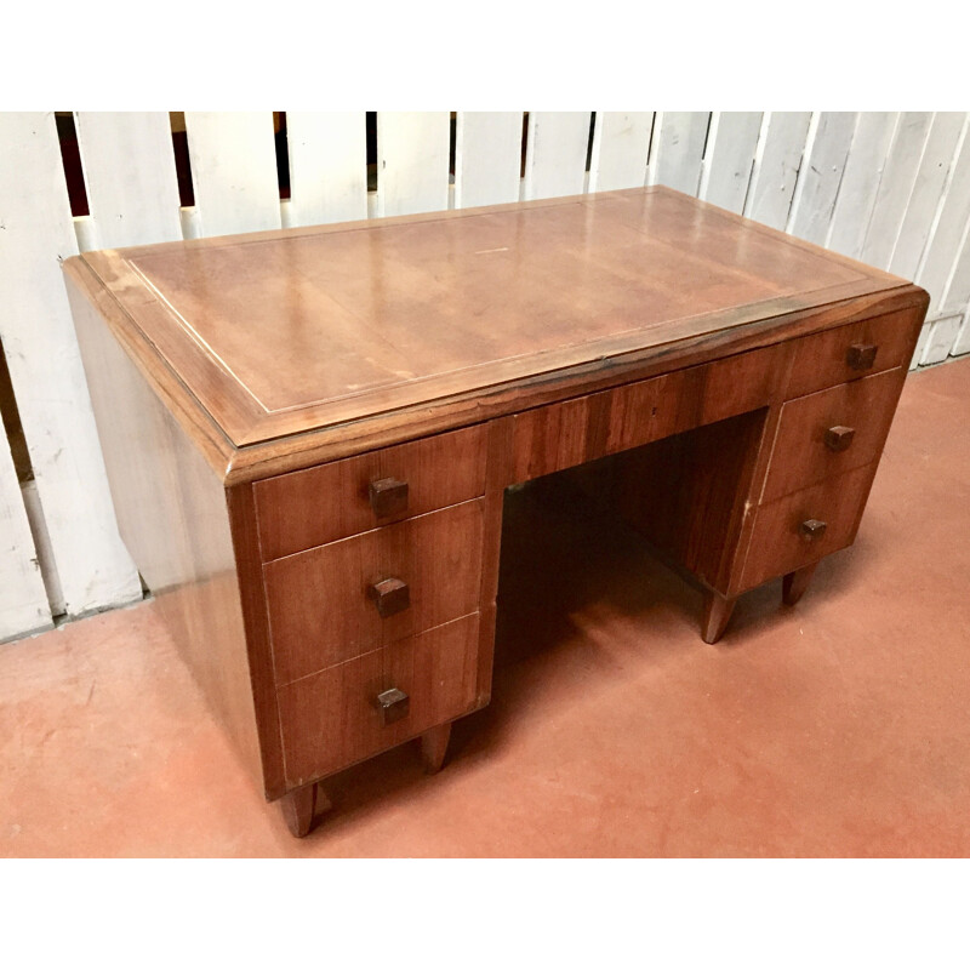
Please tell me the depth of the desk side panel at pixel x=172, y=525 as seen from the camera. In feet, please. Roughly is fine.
7

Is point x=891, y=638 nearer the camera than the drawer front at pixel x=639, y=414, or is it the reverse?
drawer front at pixel x=639, y=414

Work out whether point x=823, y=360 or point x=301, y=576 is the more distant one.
point x=823, y=360

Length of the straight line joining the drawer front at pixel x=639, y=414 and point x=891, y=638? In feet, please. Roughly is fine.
3

